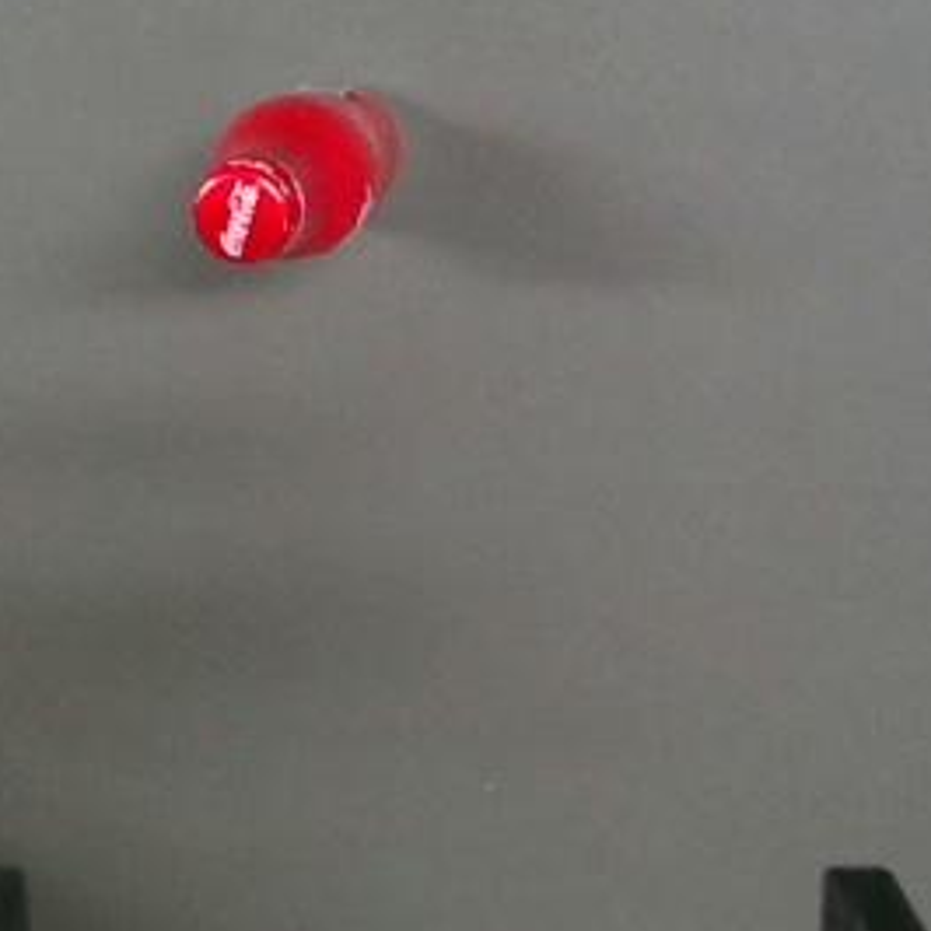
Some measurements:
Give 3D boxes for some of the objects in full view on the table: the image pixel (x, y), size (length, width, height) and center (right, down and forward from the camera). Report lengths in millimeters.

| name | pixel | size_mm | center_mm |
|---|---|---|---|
| red bottle | [295, 173] | [50, 40, 182] | [-49, -104, 454] |

